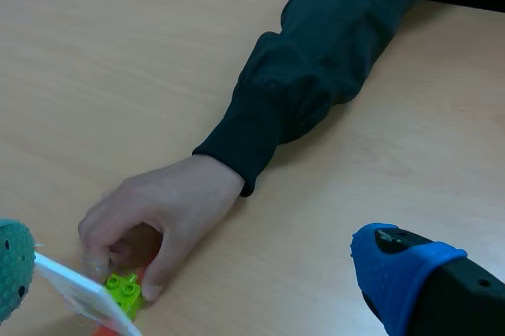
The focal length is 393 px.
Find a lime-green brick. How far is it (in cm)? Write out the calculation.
Position in the image: (122, 293)
Edges: (115, 275), (140, 307)
Apparent span = √((140 − 115)² + (307 − 275)²) = 41 px
Actual span ≈ 3.5 cm
Distance from the camera = focal length × actual span / apparent span = 393 × 3.5 / 41 = 33.5 cm
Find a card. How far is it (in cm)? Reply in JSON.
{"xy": [89, 295], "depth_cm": 25.9}
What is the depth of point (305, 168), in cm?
39.6
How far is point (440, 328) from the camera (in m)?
0.081
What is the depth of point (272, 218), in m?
0.368
